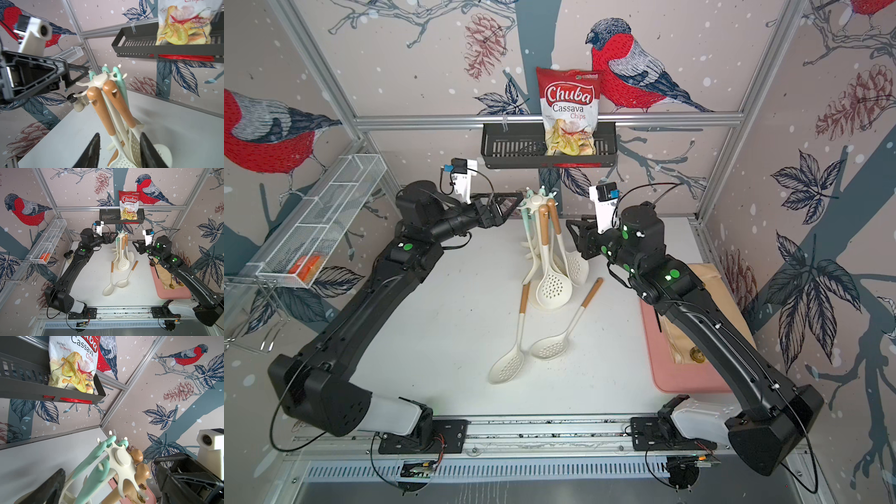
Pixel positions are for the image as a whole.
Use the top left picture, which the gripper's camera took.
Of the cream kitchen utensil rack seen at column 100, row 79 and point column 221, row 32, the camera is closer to the cream kitchen utensil rack seen at column 100, row 79.
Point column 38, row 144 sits 62.2 centimeters from the camera.
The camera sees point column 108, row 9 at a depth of 51.4 centimeters.
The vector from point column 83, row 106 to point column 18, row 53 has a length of 63.3 centimeters.
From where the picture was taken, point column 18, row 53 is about 14.2 centimeters away.
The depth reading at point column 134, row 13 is 44.9 centimeters.
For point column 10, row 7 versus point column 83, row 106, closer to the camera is point column 10, row 7.
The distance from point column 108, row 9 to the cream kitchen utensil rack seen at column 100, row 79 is 50.5 centimeters.
